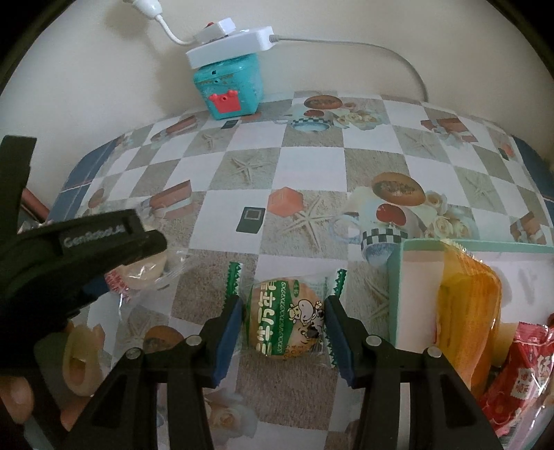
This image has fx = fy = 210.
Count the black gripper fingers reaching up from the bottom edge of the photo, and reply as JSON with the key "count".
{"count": 2}

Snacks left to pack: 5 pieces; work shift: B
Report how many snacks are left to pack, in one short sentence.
There are 5 pieces left to pack.

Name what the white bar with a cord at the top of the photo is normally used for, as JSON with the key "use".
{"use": "supplying electric power to plugged-in devices"}

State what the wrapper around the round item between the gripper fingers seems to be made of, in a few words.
clear plastic film

What is the depth separation between the spot at pixel (260, 306) and the spot at pixel (256, 241), the farther of the two (millimetres)? Say it as you would aloud.
forty-nine millimetres

